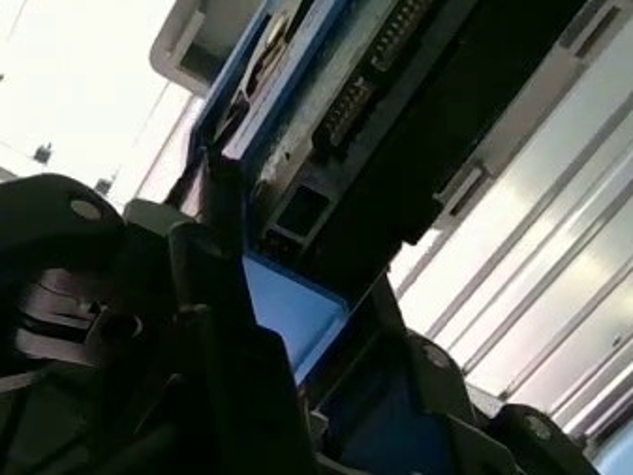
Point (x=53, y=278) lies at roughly 9.9 centimeters from the camera.
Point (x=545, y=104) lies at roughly 44.7 centimeters from the camera.
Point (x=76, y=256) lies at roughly 10.0 centimeters from the camera.
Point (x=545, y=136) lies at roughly 46.1 centimeters from the camera.
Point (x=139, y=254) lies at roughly 11.2 centimeters from the camera.
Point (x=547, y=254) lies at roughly 49.9 centimeters from the camera.
